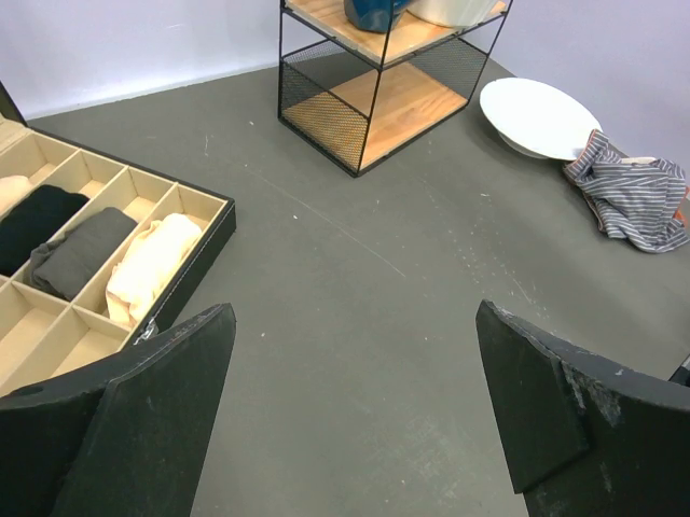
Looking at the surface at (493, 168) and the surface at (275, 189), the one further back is the surface at (493, 168).
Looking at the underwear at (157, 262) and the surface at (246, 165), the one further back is the surface at (246, 165).
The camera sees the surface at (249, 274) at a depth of 45.6 cm.
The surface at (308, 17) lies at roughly 48.4 cm from the camera.
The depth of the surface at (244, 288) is 44.5 cm.
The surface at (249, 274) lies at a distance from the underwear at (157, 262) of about 9.9 cm.
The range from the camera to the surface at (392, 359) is 42.5 cm.
